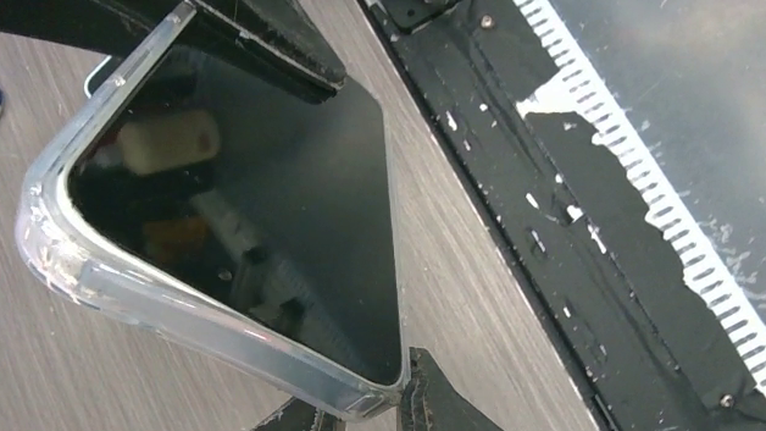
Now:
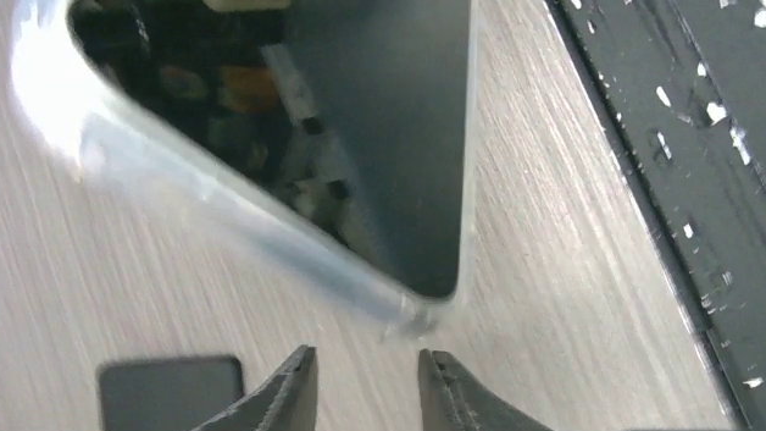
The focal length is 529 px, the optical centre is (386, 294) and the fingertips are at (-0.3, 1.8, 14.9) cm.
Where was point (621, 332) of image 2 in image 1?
[524, 405]
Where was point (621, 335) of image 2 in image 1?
[524, 407]
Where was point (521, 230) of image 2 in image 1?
[426, 321]
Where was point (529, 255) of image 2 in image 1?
[437, 344]
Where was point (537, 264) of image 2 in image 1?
[443, 351]
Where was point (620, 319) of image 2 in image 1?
[521, 393]
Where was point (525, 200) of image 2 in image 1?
[427, 294]
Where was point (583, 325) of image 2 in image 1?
[490, 401]
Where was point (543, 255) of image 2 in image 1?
[448, 342]
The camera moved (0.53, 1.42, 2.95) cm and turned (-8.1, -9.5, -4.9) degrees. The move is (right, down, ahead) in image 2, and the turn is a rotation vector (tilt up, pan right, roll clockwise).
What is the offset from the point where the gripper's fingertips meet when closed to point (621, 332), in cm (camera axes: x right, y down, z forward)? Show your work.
Match in image 1: (524, 405)
Lens distortion: small
With the camera's turn undone = (524, 405) rotated by (8.1, 9.5, 4.9) degrees = (611, 348)
Disparity in y = 348 - 332 = 16 px
Pixels from centre = 348 - 294 = 54 px
Depth = (focal length * move down - pixels from centre * move ahead) / disparity = (529 * 1.42 - 54 * 2.95) / 16 = (751.18 - 159.3) / 16 = 591.88 / 16 = 37.0 cm
Right of the camera = (x - centre x) * depth / focal length = (621 - 386) * 37.0 / 529 = 16.4 cm
Down from the camera = (y - centre y) * depth / focal length = (332 - 294) * 37.0 / 529 = 2.7 cm
Offset = (right, down, depth) - fingertips = (16.4, 2.7, 37.0) - (-0.3, 1.8, 14.9) = (16.7, 0.9, 22.1) cm
If I closed now, would that point be between the fingertips? no
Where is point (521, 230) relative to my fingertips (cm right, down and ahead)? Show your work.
Match in image 1: (426, 321)
Lens distortion: small
With the camera's turn undone = (426, 321) rotated by (8.1, 9.5, 4.9) degrees = (517, 253)
Disparity in y = 253 - 230 = 23 px
Pixels from centre = 253 - 294 = -41 px
Depth = (focal length * move down - pixels from centre * move ahead) / disparity = (529 * 1.42 - (-41) * 2.95) / 23 = (751.18 - (-120.95)) / 23 = 872.13 / 23 = 37.9 cm
Right of the camera = (x - centre x) * depth / focal length = (521 - 386) * 37.9 / 529 = 9.7 cm
Down from the camera = (y - centre y) * depth / focal length = (230 - 294) * 37.9 / 529 = -4.6 cm
Offset = (right, down, depth) - fingertips = (9.7, -4.6, 37.9) - (-0.3, 1.8, 14.9) = (10.0, -6.4, 23.0) cm
If I closed now, would that point be between the fingertips? no
